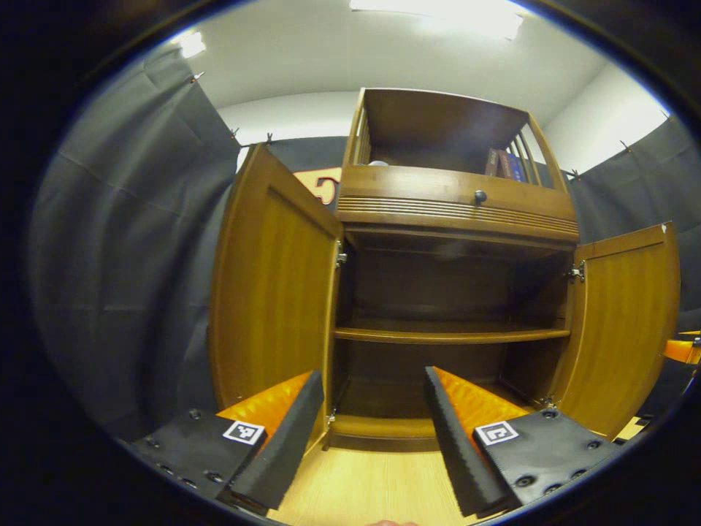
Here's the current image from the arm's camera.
Less than 30 inches between the lens and the wooden shoe cabinet near (457,211)? True or false?
true
Is the surface at (352,185) nearer than 50 inches to the camera or not? True or false?
true
camera to the surface at (215,382) distance pls
6.1 inches
please estimate depth for the surface at (298,135)
47.8 inches
